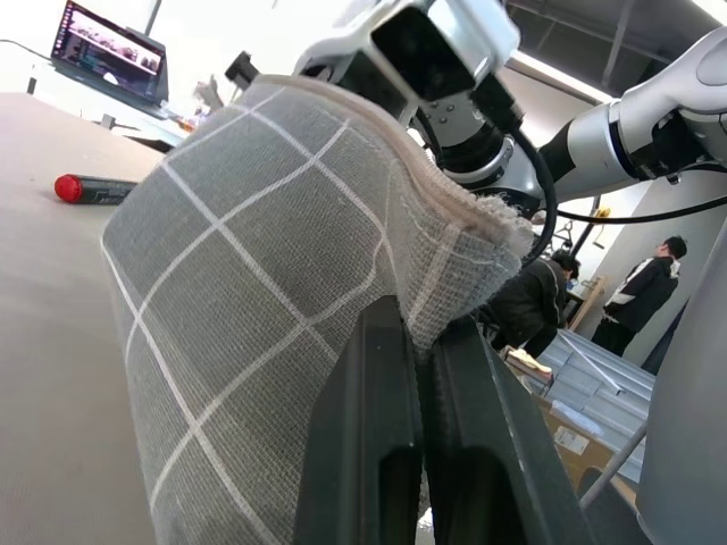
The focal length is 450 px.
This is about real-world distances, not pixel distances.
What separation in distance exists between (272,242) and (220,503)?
63mm

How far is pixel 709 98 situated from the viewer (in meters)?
0.273

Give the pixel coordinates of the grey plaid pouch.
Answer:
(249, 284)

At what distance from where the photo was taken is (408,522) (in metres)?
0.062

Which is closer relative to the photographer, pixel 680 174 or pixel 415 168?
pixel 415 168

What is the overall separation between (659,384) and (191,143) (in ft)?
0.852

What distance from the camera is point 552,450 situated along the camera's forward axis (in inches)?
2.42

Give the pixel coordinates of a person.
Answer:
(653, 284)

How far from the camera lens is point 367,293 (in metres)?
0.103

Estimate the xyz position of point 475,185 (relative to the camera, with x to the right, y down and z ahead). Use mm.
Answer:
(89, -73, 360)

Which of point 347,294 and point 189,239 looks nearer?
point 347,294

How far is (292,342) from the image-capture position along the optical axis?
0.105m

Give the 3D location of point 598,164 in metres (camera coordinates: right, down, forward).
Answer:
(0.177, -0.085, 0.337)

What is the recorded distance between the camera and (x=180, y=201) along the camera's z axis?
147mm

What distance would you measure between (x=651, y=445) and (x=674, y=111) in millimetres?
218

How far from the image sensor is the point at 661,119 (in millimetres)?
302

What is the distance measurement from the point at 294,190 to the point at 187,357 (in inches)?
2.11

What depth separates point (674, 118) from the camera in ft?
0.976

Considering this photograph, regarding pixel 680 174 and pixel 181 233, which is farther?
pixel 680 174
